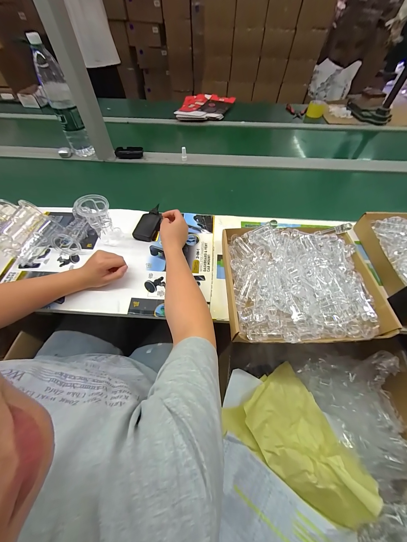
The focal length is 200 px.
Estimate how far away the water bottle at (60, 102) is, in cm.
74.0
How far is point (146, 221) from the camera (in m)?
0.582
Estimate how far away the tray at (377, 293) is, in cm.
46.1
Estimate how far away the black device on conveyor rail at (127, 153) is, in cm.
84.3
